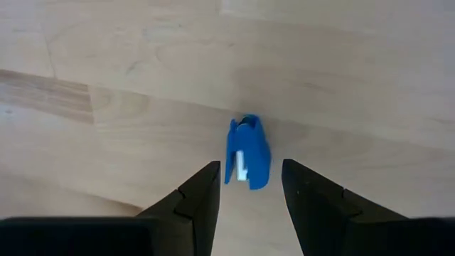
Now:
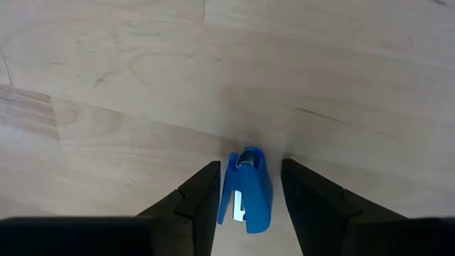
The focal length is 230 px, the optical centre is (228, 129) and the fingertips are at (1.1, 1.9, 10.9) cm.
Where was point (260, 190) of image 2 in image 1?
[258, 149]
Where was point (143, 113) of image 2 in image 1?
[167, 95]
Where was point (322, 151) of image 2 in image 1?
[320, 118]
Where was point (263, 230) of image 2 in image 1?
[263, 185]
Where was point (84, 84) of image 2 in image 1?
[117, 73]
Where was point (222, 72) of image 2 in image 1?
[235, 56]
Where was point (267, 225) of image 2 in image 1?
[266, 181]
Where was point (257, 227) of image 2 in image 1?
[258, 183]
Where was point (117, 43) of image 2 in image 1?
[146, 36]
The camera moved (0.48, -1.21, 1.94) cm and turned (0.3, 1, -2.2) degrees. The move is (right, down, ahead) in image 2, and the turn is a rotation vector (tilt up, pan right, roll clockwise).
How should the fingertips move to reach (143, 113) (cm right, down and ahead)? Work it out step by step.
Match in image 1: (167, 95)
Lens distortion: small
Corrected for the turn = (167, 95) rotated by (-0.3, -1, 2.2) degrees = (164, 94)
Shift in x = 164 - 143 = 21 px
Pixels from centre = 164 - 228 = -64 px
Depth = (focal length * move right - pixels from centre * move ahead) / shift = (230 * 0.48 - (-64) * 1.94) / 21 = (110.4 - (-124.16)) / 21 = 234.56 / 21 = 11.2 cm
Right of the camera = (x - centre x) * depth / focal length = (143 - 228) * 11.2 / 230 = -4.1 cm
Down from the camera = (y - centre y) * depth / focal length = (113 - 129) * 11.2 / 230 = -0.8 cm
Offset = (right, down, depth) - fingertips = (-4.1, -0.8, 11.2) - (1.1, 1.9, 10.9) = (-5.2, -2.7, 0.3) cm
If I closed now, would that point be between the fingertips? no
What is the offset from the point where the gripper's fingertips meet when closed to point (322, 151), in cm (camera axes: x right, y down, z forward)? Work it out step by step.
Match in image 1: (320, 118)
Lens distortion: small
Corrected for the turn = (320, 118) rotated by (-0.3, -1, 2.2) degrees = (316, 123)
Shift in y = 123 - 151 = -28 px
Pixels from centre = 123 - 129 = -6 px
Depth = (focal length * move down - pixels from centre * move ahead) / shift = (230 * (-1.21) - (-6) * 1.94) / (-28) = (-278.3 - (-11.64)) / (-28) = -266.66 / (-28) = 9.5 cm
Right of the camera = (x - centre x) * depth / focal length = (322 - 228) * 9.5 / 230 = 3.9 cm
Down from the camera = (y - centre y) * depth / focal length = (151 - 129) * 9.5 / 230 = 0.9 cm
Offset = (right, down, depth) - fingertips = (3.9, 0.9, 9.5) - (1.1, 1.9, 10.9) = (2.8, -1.0, -1.4) cm
If I closed now, would that point be between the fingertips? maybe
